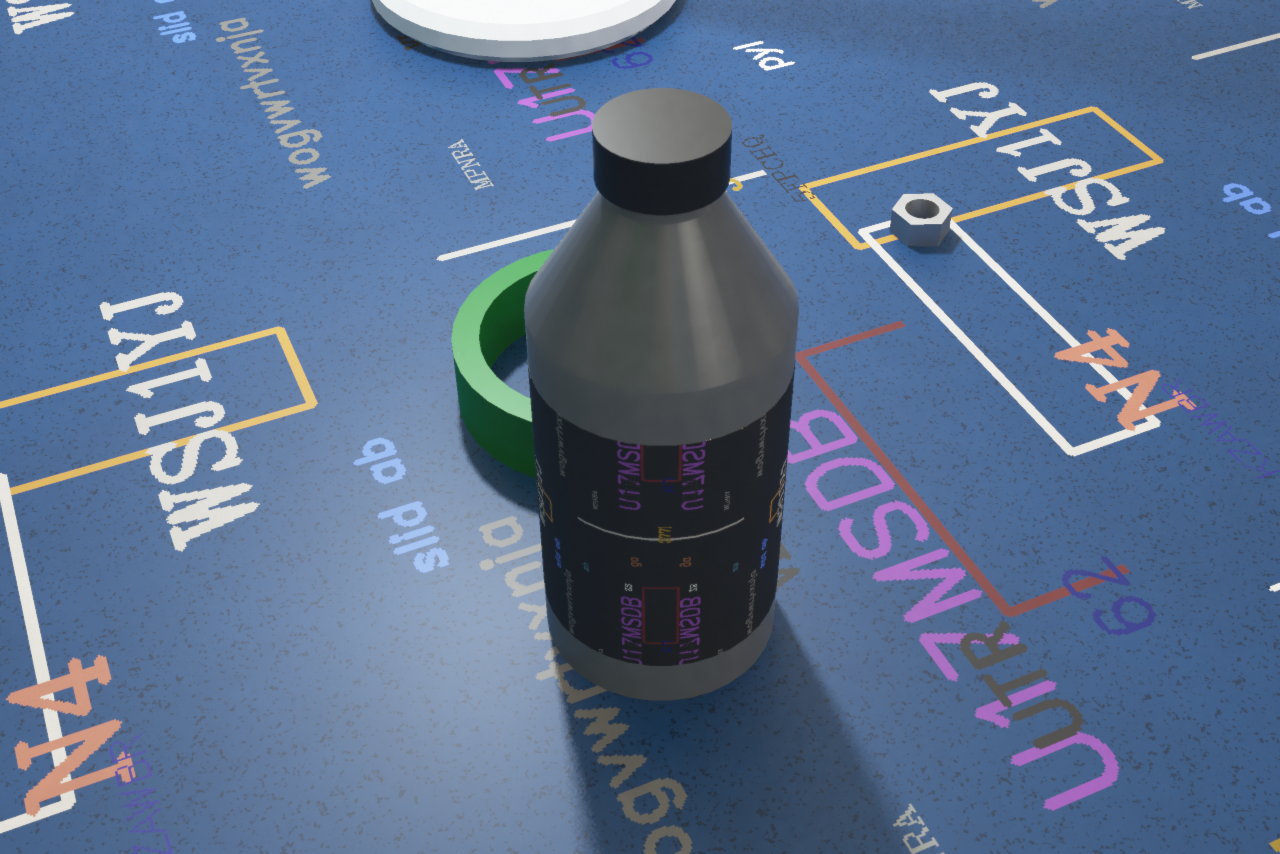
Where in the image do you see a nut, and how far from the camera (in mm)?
[920,220], 557 mm

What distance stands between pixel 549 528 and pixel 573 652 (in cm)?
4.3

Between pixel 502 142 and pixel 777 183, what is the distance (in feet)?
0.368

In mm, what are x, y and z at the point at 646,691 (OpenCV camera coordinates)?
(2, 71, 411)

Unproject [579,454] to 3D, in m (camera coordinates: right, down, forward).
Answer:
(-0.014, 0.006, 0.359)

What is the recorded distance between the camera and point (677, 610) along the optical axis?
0.388 meters

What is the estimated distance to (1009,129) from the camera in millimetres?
619

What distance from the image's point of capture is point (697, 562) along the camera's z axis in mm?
377

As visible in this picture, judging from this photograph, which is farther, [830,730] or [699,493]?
[830,730]

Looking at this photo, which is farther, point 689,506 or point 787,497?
point 787,497

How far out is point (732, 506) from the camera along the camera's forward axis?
1.211 feet

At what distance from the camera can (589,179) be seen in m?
0.595

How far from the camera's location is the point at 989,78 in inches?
25.54

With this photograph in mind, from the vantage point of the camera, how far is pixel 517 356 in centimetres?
51.8

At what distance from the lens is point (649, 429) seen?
1.133 ft

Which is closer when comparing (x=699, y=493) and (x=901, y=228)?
(x=699, y=493)

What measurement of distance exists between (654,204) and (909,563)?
0.169m

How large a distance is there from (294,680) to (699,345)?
161 mm
